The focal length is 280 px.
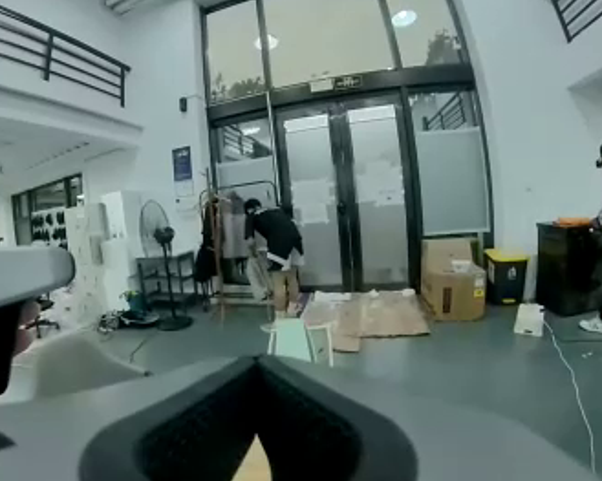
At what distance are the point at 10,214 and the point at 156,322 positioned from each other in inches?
222.74

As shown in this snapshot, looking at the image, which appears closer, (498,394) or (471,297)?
(498,394)

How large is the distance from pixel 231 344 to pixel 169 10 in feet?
14.323

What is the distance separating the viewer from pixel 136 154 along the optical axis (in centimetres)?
325.4

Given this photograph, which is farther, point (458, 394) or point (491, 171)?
point (491, 171)

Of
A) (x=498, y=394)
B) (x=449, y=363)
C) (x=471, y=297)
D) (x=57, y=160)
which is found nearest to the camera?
(x=498, y=394)

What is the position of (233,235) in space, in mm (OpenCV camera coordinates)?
(-739, -58, 2946)

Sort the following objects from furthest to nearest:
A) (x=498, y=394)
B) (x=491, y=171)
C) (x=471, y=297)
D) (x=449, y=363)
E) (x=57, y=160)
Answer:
(x=57, y=160), (x=491, y=171), (x=471, y=297), (x=449, y=363), (x=498, y=394)

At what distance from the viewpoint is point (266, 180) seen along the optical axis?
336.7 cm

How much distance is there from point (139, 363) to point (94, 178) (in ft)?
10.166

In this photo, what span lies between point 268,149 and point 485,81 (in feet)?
8.545

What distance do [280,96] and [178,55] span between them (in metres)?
1.520

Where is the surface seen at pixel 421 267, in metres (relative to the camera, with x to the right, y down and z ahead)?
(1.292, 0.298, 2.872)

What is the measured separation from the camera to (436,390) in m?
1.495

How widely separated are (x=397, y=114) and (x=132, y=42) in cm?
384.5

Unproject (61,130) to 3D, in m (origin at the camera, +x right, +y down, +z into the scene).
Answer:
(-2.575, -1.185, 2.193)

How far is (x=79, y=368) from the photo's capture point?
30.20 inches

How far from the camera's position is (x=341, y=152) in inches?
121.69

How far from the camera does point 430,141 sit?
2880mm

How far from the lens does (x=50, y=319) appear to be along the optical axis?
314.8 cm

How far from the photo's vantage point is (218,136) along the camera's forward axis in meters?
3.404

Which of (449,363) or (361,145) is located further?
(361,145)

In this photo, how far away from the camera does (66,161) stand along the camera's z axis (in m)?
3.546
